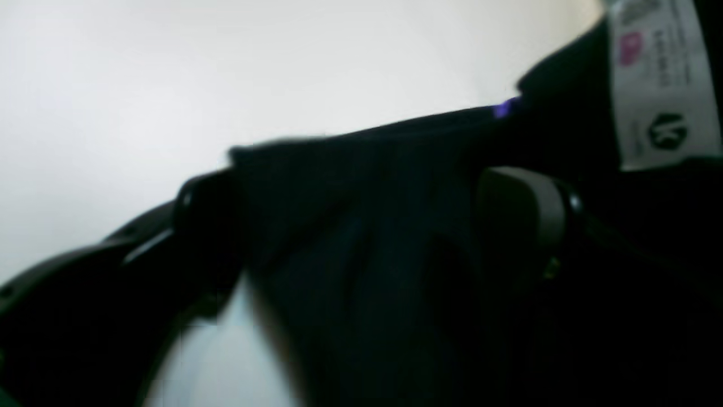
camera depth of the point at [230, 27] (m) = 0.134
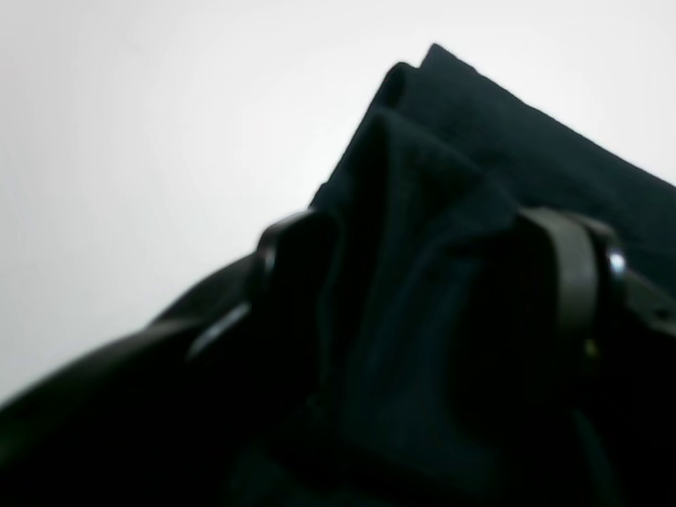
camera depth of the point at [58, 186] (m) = 0.150
